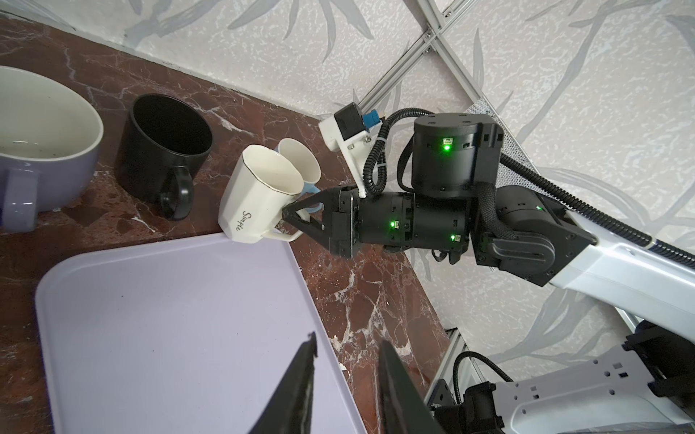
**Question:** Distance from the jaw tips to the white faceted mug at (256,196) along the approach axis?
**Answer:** about 20.1 cm

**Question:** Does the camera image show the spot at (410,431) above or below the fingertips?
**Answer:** below

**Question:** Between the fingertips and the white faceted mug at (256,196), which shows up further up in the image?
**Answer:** the white faceted mug at (256,196)

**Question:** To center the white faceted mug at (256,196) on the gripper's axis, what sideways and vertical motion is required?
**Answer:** left: 10.5 cm / down: 2.1 cm

